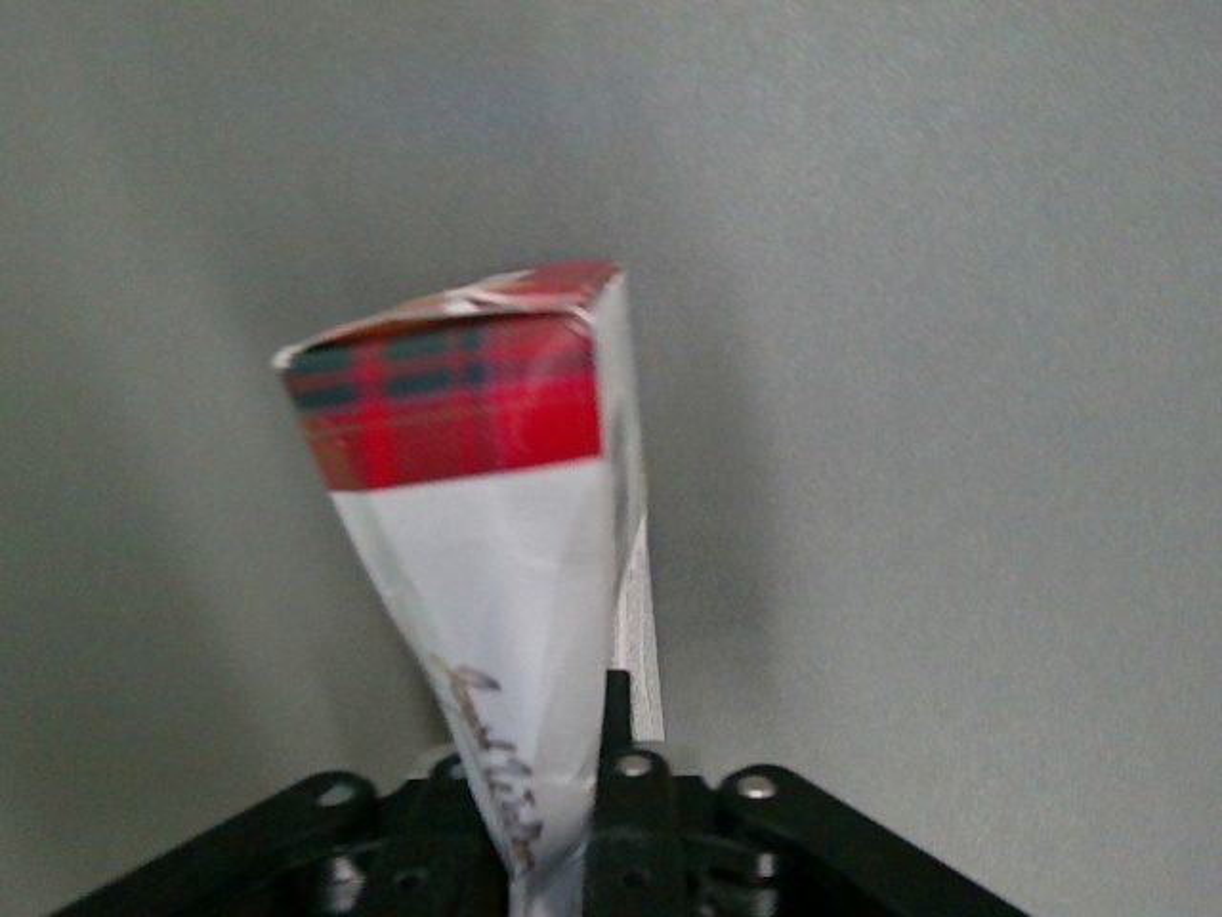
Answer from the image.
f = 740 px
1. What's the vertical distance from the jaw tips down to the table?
~4.7 cm
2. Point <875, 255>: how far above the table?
~0.0 cm
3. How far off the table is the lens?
~18.9 cm
